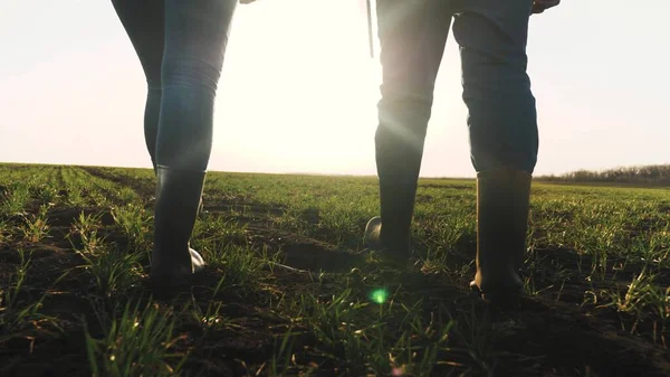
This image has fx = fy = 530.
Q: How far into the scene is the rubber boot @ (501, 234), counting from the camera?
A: 1.34 m
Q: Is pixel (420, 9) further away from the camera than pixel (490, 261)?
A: yes
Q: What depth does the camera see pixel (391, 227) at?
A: 1.71 m
